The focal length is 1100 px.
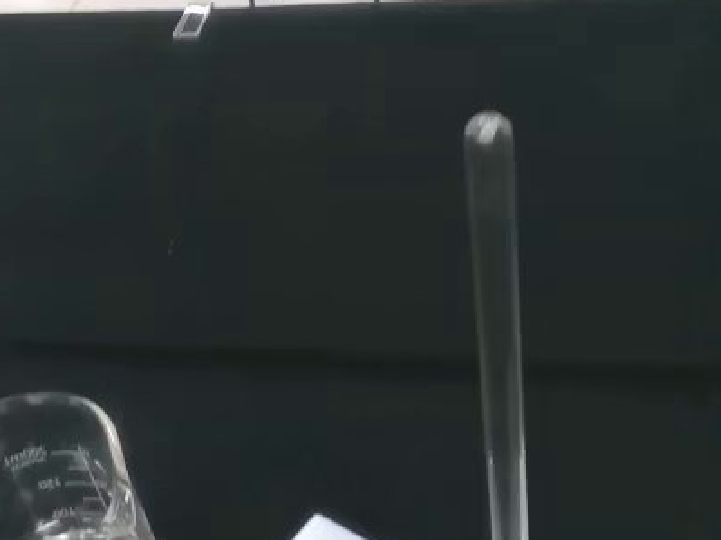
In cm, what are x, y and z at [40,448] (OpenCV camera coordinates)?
(-11.0, 6.2, 37.6)

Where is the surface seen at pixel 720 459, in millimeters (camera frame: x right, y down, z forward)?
(140, 75, 436)

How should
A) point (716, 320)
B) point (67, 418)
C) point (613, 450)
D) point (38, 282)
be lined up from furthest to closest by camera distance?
point (38, 282) → point (716, 320) → point (613, 450) → point (67, 418)

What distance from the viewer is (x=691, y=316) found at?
1.633 feet

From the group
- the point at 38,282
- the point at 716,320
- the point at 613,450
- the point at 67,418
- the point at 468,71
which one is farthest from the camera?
the point at 468,71

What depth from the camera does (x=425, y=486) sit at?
439 millimetres

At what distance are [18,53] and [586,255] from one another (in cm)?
43.4

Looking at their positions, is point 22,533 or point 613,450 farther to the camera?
point 613,450

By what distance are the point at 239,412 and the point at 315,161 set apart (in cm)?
19.2

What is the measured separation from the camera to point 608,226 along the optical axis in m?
0.55

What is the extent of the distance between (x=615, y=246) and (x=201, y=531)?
0.800 feet

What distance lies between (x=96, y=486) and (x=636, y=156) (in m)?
0.35

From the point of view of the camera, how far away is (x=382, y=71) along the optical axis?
0.69 m

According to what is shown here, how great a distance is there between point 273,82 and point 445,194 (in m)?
0.17

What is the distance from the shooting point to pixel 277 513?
43.6 cm

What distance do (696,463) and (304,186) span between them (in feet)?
0.87

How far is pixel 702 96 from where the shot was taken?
0.63 metres

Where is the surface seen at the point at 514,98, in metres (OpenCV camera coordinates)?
(0.089, -0.100, 0.651)

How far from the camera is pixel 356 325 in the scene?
1.690ft

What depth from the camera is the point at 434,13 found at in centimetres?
74.1

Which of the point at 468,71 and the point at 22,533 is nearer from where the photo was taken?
the point at 22,533

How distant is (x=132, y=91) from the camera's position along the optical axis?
2.316 feet

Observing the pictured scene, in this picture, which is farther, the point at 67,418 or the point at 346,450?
the point at 346,450
